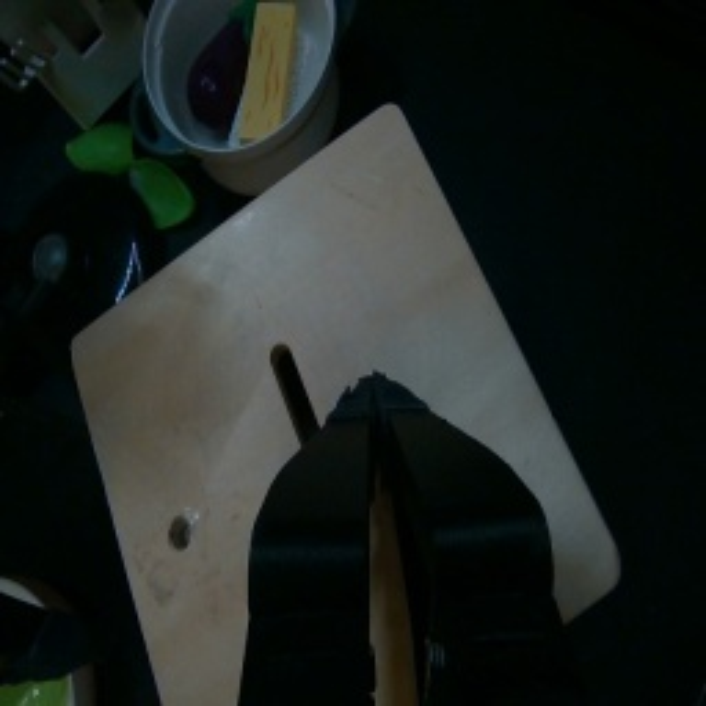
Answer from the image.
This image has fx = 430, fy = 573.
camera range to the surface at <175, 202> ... 0.288 m
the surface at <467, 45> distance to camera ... 0.300 m
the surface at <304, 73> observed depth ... 0.276 m
